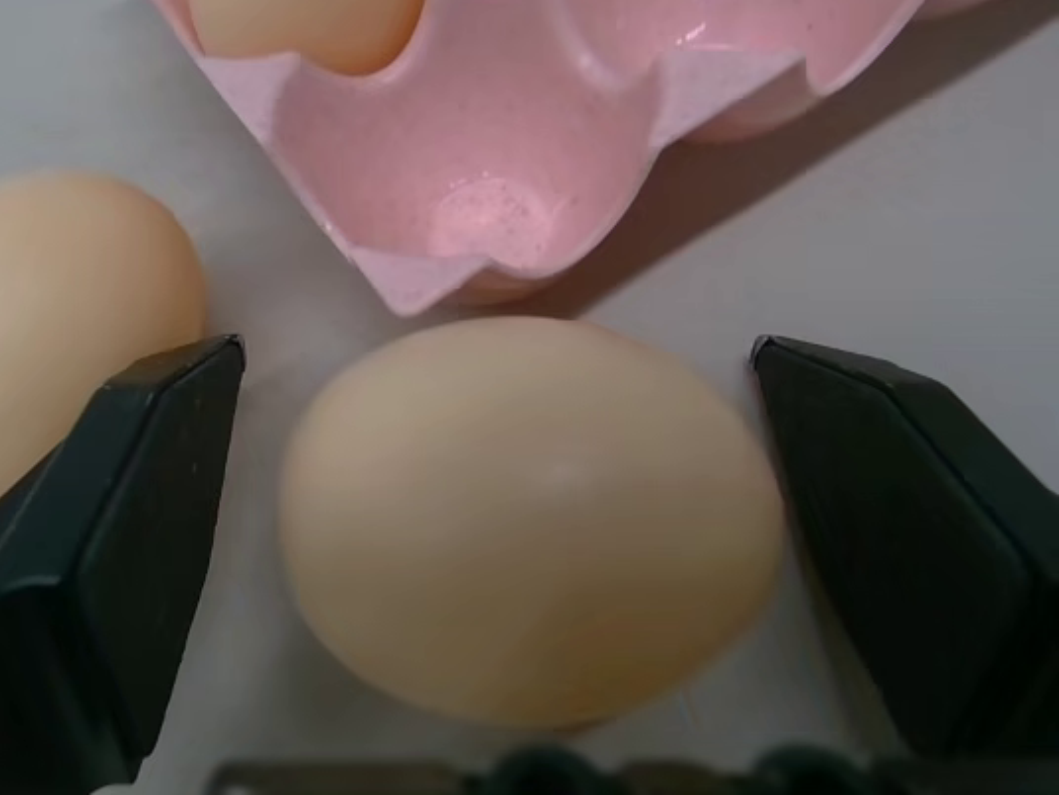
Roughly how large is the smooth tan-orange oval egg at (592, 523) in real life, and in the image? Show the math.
True size ~ 4.9 cm
Endpoints: (281, 523), (783, 523)
Apparent size = 783 - 281 = 502 px
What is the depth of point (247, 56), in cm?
10.9
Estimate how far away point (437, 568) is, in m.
0.068
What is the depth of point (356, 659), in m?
0.073
